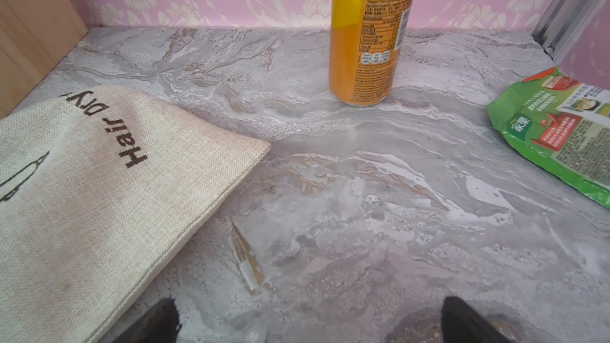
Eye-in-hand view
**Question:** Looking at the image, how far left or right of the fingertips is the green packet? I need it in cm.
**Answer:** right by 23.8 cm

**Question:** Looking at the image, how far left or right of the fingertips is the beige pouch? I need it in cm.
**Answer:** left by 12.2 cm

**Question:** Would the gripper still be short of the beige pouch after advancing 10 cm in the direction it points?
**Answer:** nope

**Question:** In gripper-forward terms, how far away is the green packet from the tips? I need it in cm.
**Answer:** 14.0 cm

